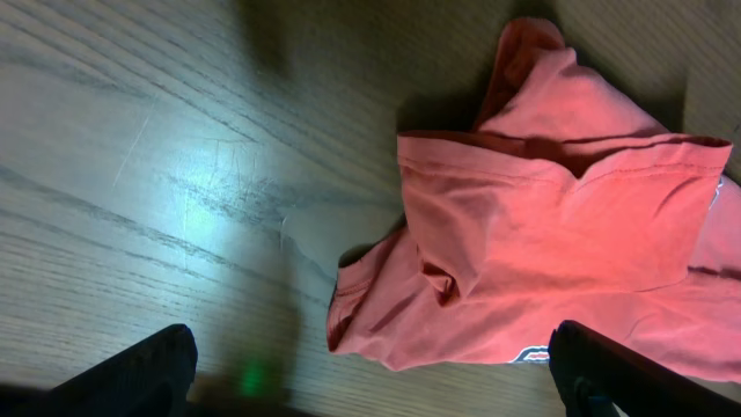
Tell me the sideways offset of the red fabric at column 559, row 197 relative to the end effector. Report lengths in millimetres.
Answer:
111 to the right
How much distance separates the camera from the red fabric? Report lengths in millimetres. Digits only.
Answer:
221
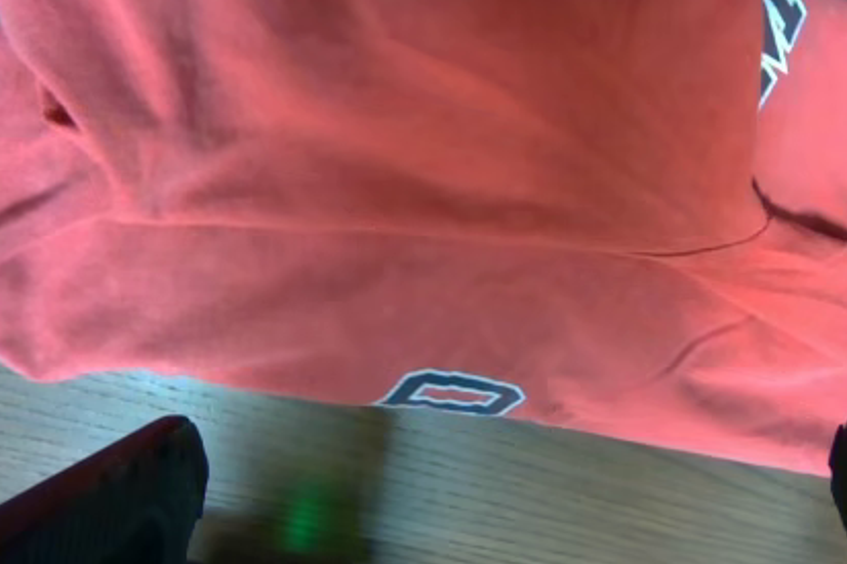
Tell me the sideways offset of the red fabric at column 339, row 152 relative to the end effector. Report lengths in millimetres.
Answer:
50 to the left
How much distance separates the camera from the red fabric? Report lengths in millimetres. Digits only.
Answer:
186
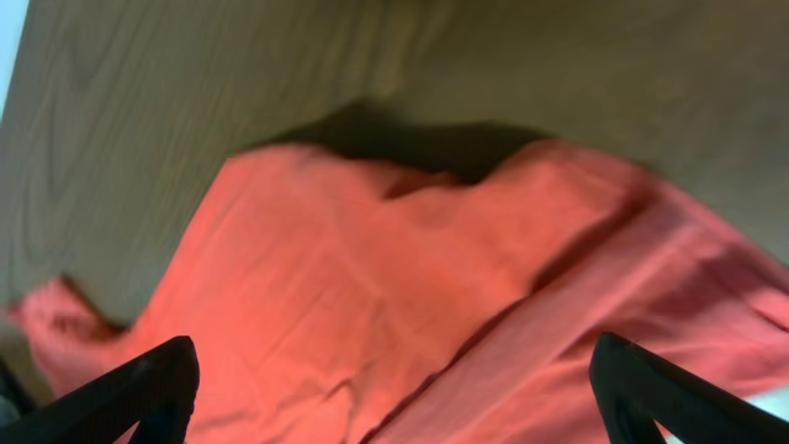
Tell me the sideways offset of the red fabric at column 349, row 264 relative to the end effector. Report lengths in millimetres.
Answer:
31 to the left
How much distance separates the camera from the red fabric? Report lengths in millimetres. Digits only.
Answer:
292
